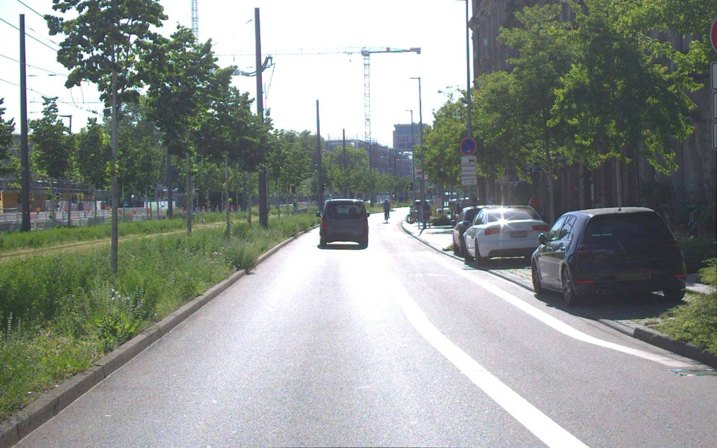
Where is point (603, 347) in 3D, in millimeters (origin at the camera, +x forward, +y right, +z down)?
(13990, 2701, 1394)

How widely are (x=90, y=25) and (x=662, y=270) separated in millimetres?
9313

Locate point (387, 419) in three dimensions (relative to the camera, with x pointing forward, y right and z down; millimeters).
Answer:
(9383, 230, 1455)

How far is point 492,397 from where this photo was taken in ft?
33.9

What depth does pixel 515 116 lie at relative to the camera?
3952 cm

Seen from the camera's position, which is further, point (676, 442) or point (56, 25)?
point (56, 25)

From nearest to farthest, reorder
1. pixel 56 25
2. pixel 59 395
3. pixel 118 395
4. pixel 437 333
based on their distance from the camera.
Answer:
1. pixel 59 395
2. pixel 118 395
3. pixel 437 333
4. pixel 56 25

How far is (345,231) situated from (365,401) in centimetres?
3712

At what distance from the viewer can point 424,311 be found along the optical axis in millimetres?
18407

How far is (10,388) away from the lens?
8858 millimetres

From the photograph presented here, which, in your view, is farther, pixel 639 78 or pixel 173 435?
pixel 639 78

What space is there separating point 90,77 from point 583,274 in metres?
7.89

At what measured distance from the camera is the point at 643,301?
19046mm

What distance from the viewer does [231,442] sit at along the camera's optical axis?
8.36m

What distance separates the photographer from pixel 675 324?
14.6 m

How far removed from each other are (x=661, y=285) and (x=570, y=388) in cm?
805

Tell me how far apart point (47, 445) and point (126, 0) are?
12.0 meters

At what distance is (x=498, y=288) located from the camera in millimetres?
23262

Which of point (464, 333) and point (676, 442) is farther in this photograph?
point (464, 333)

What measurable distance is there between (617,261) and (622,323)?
2.30 meters

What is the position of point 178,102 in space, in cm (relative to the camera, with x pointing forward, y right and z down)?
(2847, -396, -260)

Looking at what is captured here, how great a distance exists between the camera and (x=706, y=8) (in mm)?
19062

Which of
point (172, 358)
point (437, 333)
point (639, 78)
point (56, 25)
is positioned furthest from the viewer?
point (639, 78)
